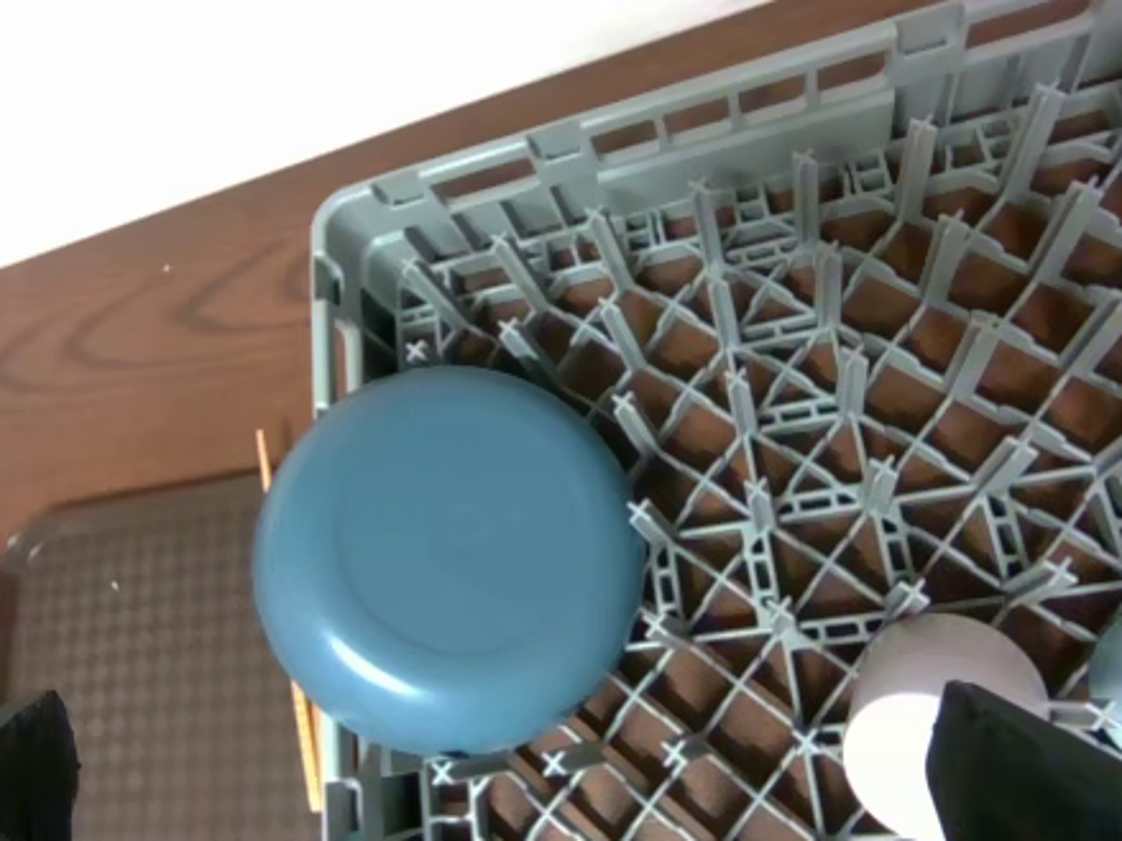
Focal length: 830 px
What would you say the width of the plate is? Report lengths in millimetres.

179

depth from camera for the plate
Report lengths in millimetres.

379

